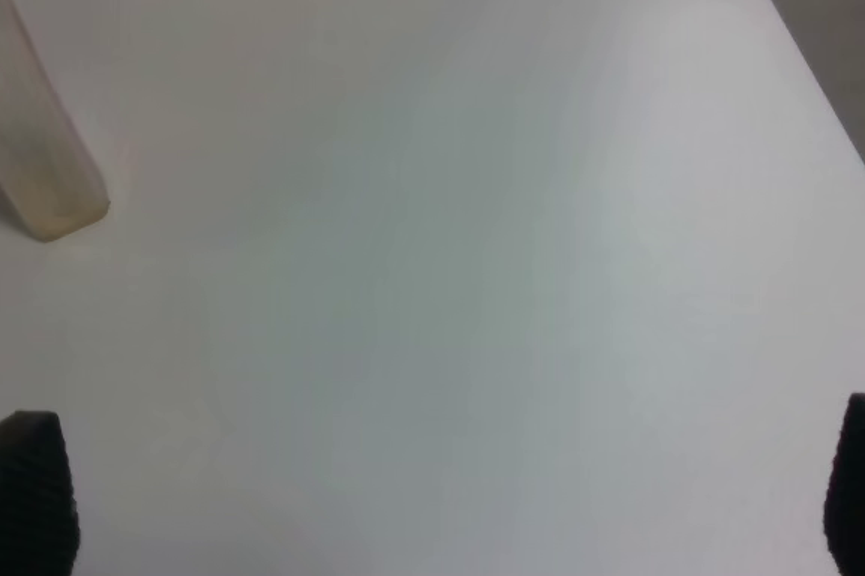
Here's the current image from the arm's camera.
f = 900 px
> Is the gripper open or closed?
Open
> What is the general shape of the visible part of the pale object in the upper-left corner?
Long and roughly rectangular
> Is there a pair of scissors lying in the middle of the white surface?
No
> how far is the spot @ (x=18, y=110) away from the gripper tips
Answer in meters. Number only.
0.399
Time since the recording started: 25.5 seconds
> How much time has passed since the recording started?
25.5 seconds
